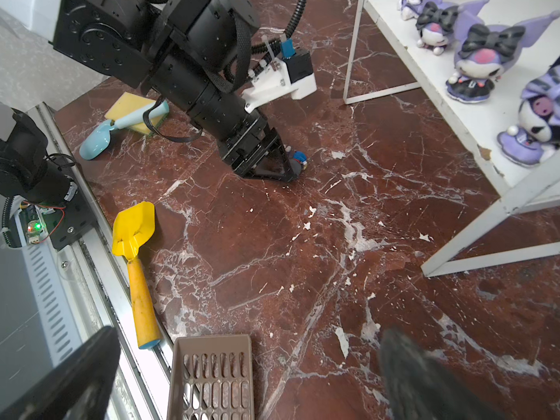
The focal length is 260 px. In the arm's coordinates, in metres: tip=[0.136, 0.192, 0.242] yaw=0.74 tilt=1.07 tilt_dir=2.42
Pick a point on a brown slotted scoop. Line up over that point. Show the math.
Brown slotted scoop: pixel (212, 360)
Going straight down, the gripper lands at: (286, 362)
Error right in the image ≈ -0.082 m
Error up in the image ≈ 0.003 m
Image right, in the arm's axes = (cos(yaw), sin(yaw)) = (cos(0.74), sin(0.74)) = (0.738, 0.674)
Image up, in the arm's axes = (-sin(yaw), cos(yaw)) = (-0.674, 0.738)
Move = error right * image right + error up * image up = -0.082 * (0.738, 0.674) + 0.003 * (-0.674, 0.738) = (-0.063, -0.053) m
Goal = tip + move = (0.136, 0.192) + (-0.063, -0.053) = (0.073, 0.139) m
Length of the move = sqrt((-0.063)^2 + (-0.053)^2) = 0.082 m
Lined up before moving (within 0.02 m)? 0.082 >= 0.02, so no
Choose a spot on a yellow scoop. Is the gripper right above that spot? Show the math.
Yellow scoop: pixel (134, 222)
Going straight down, the gripper lands at: (286, 362)
Error right in the image ≈ -0.208 m
Error up in the image ≈ 0.170 m
Image right, in the arm's axes = (cos(yaw), sin(yaw)) = (cos(0.74), sin(0.74)) = (0.738, 0.674)
Image up, in the arm's axes = (-sin(yaw), cos(yaw)) = (-0.674, 0.738)
Move = error right * image right + error up * image up = -0.208 * (0.738, 0.674) + 0.170 * (-0.674, 0.738) = (-0.268, -0.015) m
Goal = tip + move = (0.136, 0.192) + (-0.268, -0.015) = (-0.132, 0.177) m
Length of the move = sqrt((-0.268)^2 + (-0.015)^2) = 0.268 m
Lined up (within 0.02 m)? 0.268 >= 0.02, so no
